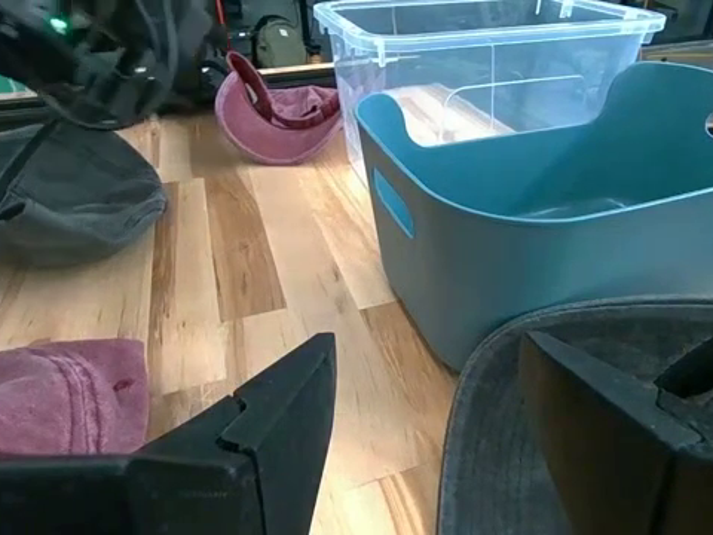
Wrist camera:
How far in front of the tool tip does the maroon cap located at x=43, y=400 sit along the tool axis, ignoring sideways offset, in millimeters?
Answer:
That'd be 45 millimeters.
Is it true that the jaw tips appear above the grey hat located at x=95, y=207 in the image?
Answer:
No.
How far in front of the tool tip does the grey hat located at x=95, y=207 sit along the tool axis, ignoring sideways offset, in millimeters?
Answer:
That'd be 309 millimeters.
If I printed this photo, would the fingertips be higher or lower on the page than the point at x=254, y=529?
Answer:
The fingertips are higher in the photo.
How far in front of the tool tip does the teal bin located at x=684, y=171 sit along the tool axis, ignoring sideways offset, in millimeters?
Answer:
That'd be 285 millimeters.
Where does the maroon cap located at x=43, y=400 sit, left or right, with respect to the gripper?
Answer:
It's left for the maroon cap located at x=43, y=400.
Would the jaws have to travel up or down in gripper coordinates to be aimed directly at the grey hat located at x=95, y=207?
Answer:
It's down in the gripper's frame.
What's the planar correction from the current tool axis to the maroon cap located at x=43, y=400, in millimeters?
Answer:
You'd move 132 millimeters left and 47 millimeters down.
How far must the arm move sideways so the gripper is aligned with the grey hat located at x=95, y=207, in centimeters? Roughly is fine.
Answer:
Close to 26 centimeters left.
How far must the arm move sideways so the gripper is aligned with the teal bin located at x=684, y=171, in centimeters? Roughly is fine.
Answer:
From here, 22 centimeters right.
